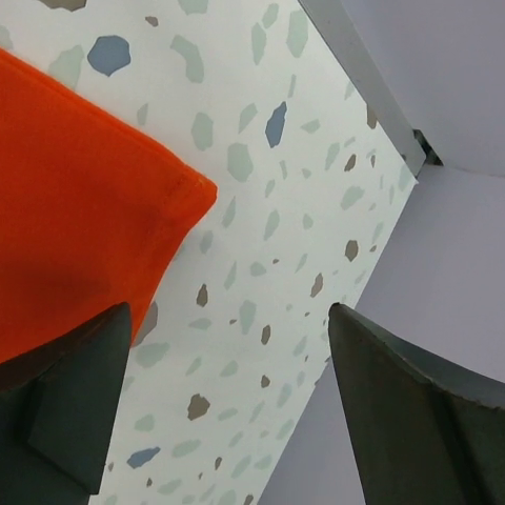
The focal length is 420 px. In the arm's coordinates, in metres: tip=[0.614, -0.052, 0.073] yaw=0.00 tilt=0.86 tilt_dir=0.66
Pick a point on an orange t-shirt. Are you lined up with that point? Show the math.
Orange t-shirt: pixel (14, 209)
Going straight down, the gripper lands at: (159, 271)
Offset right in the image ≈ -0.052 m
Offset up in the image ≈ 0.038 m
Image right, in the arm's axes = (cos(yaw), sin(yaw)) = (cos(0.00), sin(0.00)) = (1.000, 0.000)
Image up, in the arm's axes = (-sin(yaw), cos(yaw)) = (0.000, 1.000)
Move = offset right · image right + offset up · image up = -0.052 · (1.000, 0.000) + 0.038 · (0.000, 1.000) = (-0.052, 0.038) m
New position = tip + move = (0.614, -0.052) + (-0.052, 0.038) = (0.562, -0.014) m
Length of the move = √((-0.052)² + 0.038²) = 0.064 m
Lined up (within 0.02 m)? 0.064 ≥ 0.02, so no
